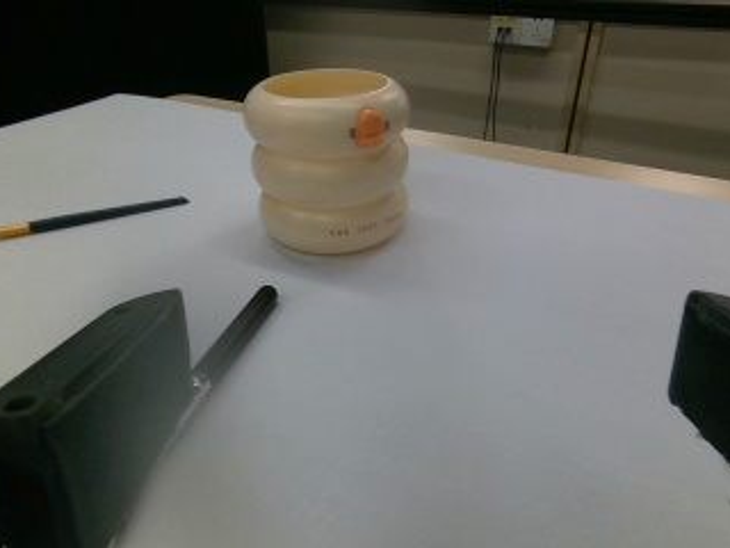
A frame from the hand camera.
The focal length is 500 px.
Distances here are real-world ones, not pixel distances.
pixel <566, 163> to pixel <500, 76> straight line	1.1 m
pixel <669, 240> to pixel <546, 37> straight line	1.3 m
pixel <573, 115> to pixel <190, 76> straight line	1.1 m
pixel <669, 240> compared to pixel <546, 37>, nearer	Pixel <669, 240>
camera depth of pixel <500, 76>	1.5 m
